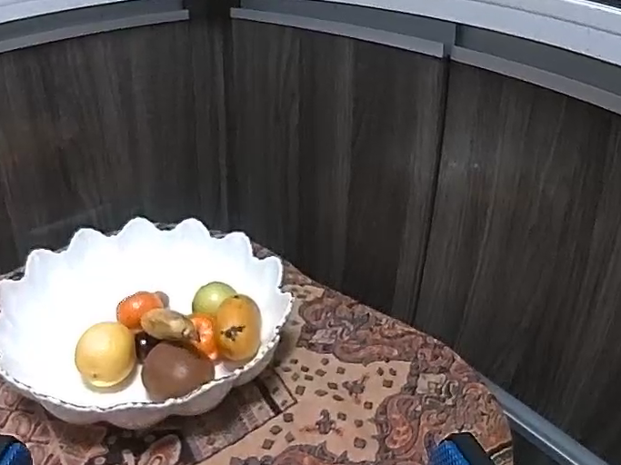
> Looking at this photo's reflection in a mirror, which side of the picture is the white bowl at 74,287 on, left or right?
Right
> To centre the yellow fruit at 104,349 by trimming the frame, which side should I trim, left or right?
Right
